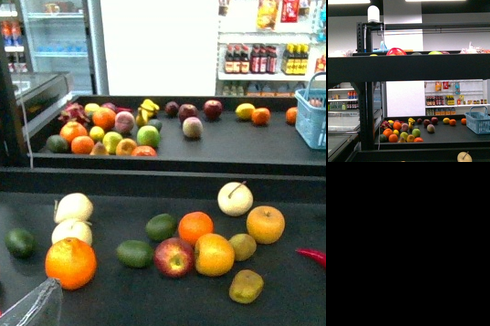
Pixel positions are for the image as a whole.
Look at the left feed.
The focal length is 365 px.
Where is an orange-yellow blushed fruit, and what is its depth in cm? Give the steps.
Location: (213, 254)
Edge pixels: (214, 233), (214, 277)
Size in the image = 277 − 233 = 44 px
Real size ≈ 9.0 cm
Distance = focal length × real size / size in the image = 365 × 9.0 / 44 = 74.7 cm
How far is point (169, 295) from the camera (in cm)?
70.9
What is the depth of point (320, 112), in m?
1.489
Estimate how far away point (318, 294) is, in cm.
71.2
